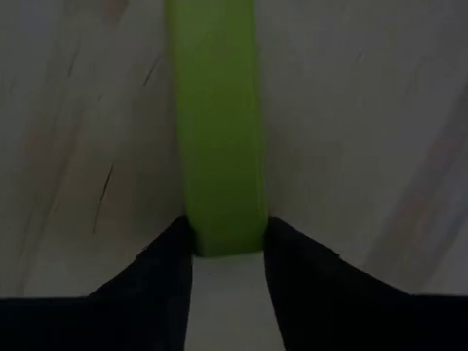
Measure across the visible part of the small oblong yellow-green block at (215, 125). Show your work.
True size ≈ 2.4 cm
Edges: (178, 129), (262, 122)
Size in the image = √((262 - 178)² + (129 - 122)²) = 84 px
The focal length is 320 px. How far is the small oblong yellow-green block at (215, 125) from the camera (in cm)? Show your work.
Depth = focal length · true size / size in the image = 320 · 2.4 / 84 = 9.1 cm
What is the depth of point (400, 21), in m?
0.096
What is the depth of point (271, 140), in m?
0.102
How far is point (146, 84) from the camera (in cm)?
9.7
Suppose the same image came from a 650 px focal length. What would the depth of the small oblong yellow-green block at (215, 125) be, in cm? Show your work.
Depth = focal length · true size / size in the image = 650 · 2.4 / 84 = 18.6 cm
